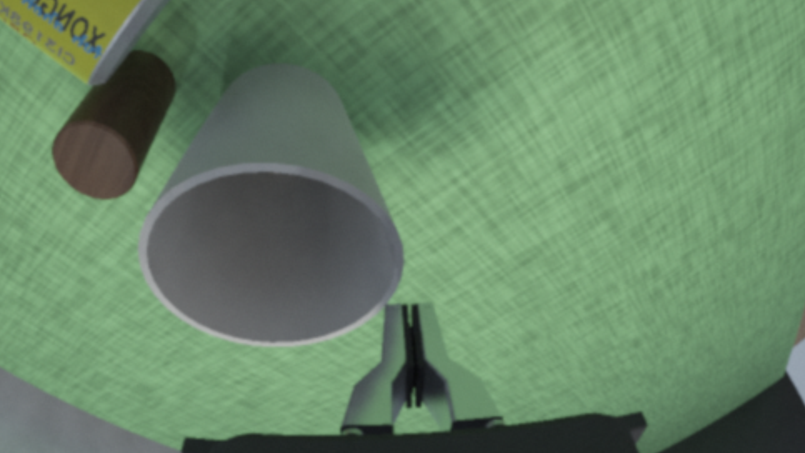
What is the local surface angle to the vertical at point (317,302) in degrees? 8
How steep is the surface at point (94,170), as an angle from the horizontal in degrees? 0
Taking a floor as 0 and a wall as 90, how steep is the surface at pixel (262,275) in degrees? 82
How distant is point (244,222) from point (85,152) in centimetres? 8.3
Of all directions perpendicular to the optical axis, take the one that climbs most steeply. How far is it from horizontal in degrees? 44
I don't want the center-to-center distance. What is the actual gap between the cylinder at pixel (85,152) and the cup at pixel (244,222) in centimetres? 1.3
